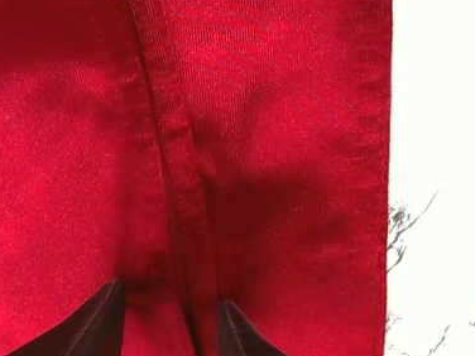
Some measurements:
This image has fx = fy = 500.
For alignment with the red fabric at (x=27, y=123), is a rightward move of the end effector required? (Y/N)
N.
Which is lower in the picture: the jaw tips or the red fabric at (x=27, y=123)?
The jaw tips.
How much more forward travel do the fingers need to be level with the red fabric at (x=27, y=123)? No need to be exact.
3 cm.
